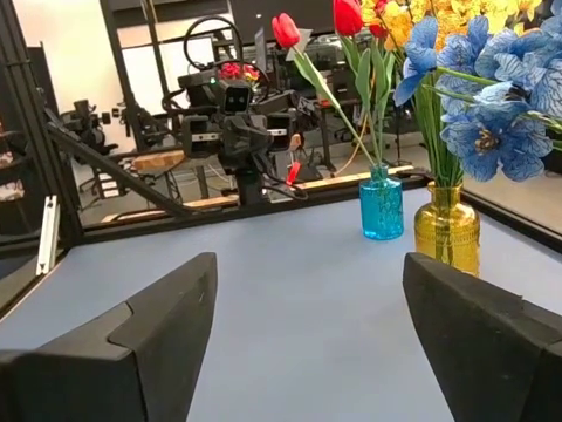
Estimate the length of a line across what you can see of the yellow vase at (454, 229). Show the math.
True size ≈ 6.1 cm
Edge pixels: (415, 229), (479, 229)
Size in pixels = 479 - 415 = 64 px
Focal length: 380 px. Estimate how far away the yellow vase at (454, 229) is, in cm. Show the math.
Depth = focal length × true size / size in pixels = 380 × 6.1 / 64 = 36.2 cm
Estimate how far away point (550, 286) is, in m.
0.399
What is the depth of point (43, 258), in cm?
64.8
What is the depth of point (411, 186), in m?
0.775
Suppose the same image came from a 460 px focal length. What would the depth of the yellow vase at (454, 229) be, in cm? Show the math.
Depth = focal length × true size / size in pixels = 460 × 6.1 / 64 = 43.8 cm
